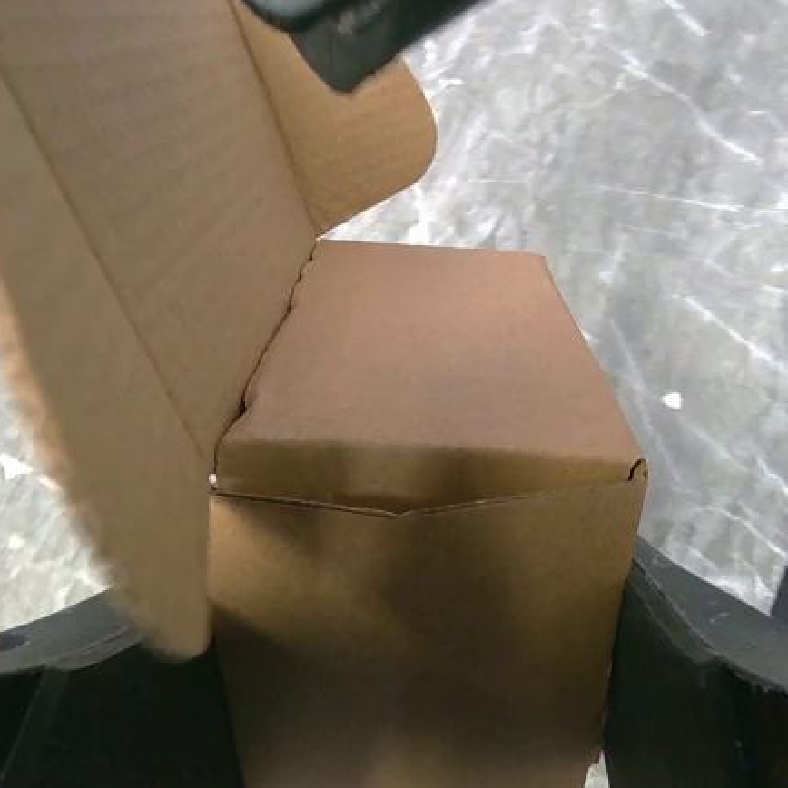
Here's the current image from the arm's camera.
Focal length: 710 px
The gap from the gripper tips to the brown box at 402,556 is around 2.4 in.
